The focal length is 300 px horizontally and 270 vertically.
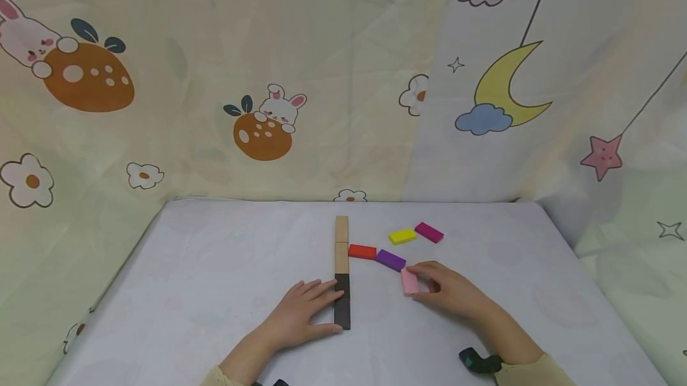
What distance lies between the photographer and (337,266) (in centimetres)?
63.0

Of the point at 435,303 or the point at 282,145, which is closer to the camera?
the point at 435,303

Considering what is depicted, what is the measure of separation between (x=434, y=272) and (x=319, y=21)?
20.83 inches

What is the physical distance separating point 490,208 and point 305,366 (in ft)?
2.022

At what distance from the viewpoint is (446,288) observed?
532mm

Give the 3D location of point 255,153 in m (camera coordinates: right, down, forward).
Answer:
(-0.202, -0.098, 0.672)

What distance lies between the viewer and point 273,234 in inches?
27.82

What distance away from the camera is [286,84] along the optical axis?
54.9 cm

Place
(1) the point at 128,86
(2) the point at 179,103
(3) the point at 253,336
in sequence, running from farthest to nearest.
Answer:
(2) the point at 179,103
(1) the point at 128,86
(3) the point at 253,336

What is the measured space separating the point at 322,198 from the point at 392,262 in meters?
0.268

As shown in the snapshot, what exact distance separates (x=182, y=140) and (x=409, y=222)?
0.569 metres

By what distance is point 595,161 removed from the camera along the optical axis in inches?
26.03

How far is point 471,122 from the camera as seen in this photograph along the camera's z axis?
640mm

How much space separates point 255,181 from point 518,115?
1.965 ft

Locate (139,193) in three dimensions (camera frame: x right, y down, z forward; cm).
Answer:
(-48.4, 0.3, 67.8)

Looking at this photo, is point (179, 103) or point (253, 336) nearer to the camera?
point (253, 336)

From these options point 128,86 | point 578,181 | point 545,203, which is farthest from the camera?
point 545,203

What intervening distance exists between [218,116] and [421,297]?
57.5 centimetres

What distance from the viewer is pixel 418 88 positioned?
0.584 m

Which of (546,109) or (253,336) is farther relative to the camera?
(546,109)

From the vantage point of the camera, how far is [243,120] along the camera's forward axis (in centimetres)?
61.1

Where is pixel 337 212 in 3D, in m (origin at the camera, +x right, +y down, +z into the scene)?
(-0.017, 0.056, 0.760)

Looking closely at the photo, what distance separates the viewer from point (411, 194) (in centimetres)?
80.8
